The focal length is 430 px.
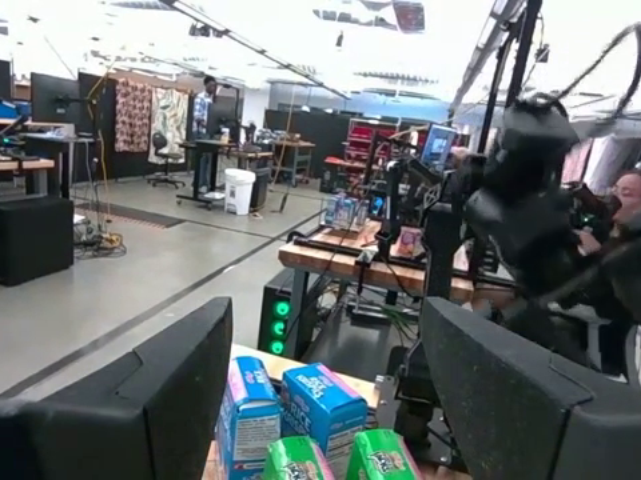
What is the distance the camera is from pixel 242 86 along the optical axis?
5.29 metres

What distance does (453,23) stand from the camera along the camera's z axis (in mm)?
4627

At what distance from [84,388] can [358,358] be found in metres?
2.43

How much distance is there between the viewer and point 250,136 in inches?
215.63

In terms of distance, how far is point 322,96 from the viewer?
17.500 ft

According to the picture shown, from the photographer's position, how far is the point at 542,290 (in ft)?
1.19

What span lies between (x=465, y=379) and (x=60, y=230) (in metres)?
3.45

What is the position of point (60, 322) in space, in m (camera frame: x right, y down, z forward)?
(-1.524, 0.482, 2.430)

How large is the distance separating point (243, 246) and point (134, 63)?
278.1cm

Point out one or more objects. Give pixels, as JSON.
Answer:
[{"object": "blue boxes", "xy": [290, 408]}]

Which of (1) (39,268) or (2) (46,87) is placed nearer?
(1) (39,268)

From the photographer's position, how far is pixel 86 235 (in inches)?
141.54

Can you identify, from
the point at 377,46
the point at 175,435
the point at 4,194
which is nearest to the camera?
the point at 175,435

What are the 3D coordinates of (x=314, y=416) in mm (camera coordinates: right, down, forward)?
(-5, 145, 352)

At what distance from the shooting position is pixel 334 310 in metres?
2.74

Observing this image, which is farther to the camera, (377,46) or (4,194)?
(377,46)

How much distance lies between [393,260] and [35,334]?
1980mm

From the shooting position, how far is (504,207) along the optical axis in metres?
0.39
